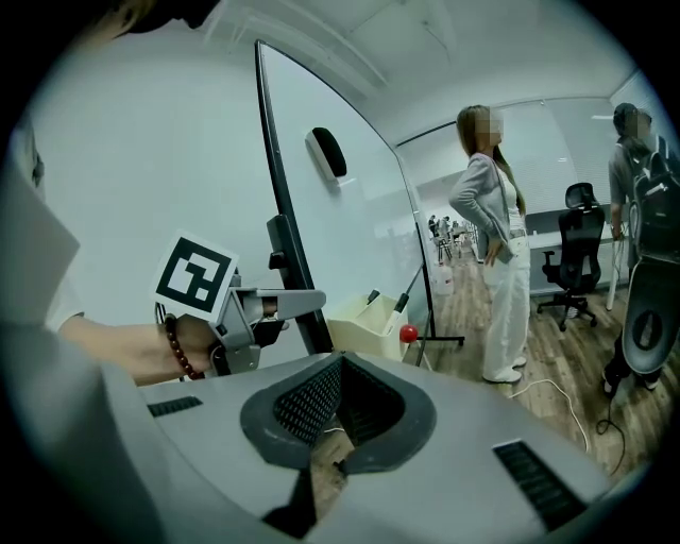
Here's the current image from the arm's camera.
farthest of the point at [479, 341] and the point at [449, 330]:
The point at [449, 330]
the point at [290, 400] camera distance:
61mm
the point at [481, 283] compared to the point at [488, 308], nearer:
The point at [488, 308]
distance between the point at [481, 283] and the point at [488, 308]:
865mm
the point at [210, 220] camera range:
602mm
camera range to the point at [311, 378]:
75mm
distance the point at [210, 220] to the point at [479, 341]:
2171mm
